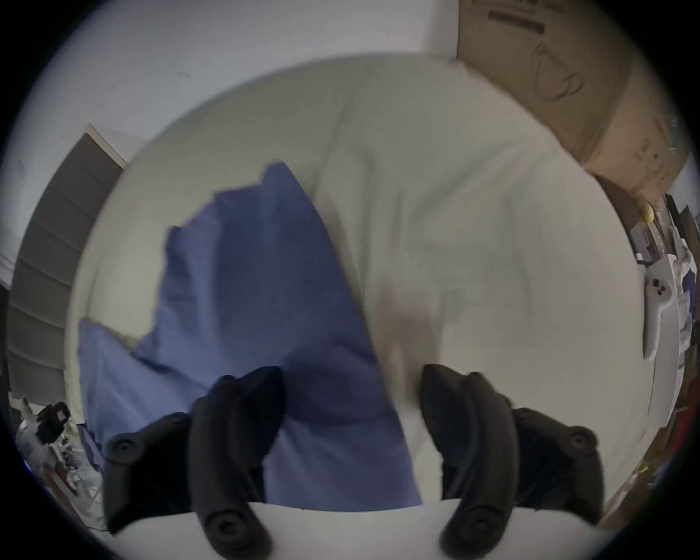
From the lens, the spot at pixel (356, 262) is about 129mm away.
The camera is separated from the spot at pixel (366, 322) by 115mm.
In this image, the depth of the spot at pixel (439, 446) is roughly 89mm.
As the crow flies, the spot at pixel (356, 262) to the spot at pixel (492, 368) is 106mm.
